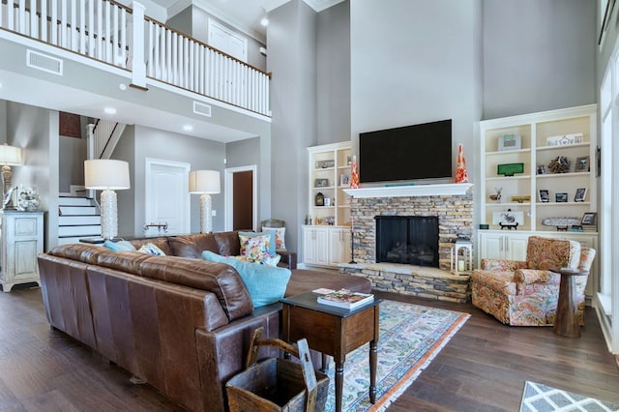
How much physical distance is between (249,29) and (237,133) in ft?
10.3

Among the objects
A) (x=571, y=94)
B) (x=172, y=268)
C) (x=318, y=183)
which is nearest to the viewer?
(x=172, y=268)

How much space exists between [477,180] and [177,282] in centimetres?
452

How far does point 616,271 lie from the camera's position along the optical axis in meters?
2.65

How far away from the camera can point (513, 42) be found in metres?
5.11

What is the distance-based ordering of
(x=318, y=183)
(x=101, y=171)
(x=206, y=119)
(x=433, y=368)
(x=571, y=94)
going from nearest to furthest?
(x=433, y=368)
(x=101, y=171)
(x=571, y=94)
(x=206, y=119)
(x=318, y=183)

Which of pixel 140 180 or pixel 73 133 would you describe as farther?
pixel 73 133

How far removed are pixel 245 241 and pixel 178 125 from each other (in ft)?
8.79

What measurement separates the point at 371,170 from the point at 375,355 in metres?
3.98

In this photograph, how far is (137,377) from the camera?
235cm

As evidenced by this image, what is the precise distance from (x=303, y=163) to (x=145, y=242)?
364 centimetres

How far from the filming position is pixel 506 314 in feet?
11.6

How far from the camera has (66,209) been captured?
6.74 m

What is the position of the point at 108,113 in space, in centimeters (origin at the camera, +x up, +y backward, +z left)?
(147, -528, 319)

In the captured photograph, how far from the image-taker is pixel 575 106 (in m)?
4.53

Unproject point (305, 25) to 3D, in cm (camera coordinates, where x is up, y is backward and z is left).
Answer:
(378, -694, 9)

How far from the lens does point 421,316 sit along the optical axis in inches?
151

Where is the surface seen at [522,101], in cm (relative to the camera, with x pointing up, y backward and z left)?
(160, -505, -325)

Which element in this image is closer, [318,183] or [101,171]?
[101,171]

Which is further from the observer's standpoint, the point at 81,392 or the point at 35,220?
the point at 35,220

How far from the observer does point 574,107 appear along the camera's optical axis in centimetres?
444

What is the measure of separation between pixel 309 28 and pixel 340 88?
4.86 feet

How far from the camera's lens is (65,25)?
13.7 feet
